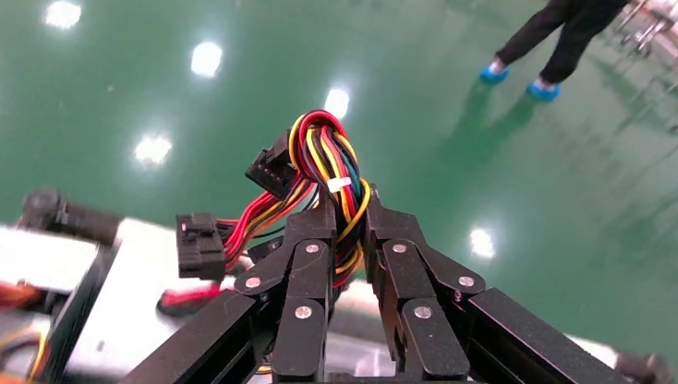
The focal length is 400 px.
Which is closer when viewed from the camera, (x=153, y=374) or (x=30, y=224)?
(x=153, y=374)

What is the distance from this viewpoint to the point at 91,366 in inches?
8.17

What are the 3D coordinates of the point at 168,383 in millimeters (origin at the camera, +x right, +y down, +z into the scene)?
(-31, 35, 72)

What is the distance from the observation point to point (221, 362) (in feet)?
0.29

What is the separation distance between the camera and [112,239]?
12.81 inches

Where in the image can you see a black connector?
[201, 243]

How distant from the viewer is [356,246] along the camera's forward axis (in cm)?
15.2

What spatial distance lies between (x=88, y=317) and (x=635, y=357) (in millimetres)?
541

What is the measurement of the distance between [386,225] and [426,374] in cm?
6.1

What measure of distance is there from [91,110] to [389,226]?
170.6cm

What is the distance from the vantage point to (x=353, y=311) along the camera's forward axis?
1.221 ft

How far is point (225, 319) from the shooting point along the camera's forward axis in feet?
0.29

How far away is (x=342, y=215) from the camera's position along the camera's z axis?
14.8 cm

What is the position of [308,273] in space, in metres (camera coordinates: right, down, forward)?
(-0.008, 0.021, 0.104)

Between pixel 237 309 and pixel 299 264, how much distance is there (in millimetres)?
22

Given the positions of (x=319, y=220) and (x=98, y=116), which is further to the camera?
(x=98, y=116)

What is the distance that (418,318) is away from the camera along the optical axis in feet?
0.29

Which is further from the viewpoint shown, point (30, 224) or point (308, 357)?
point (30, 224)
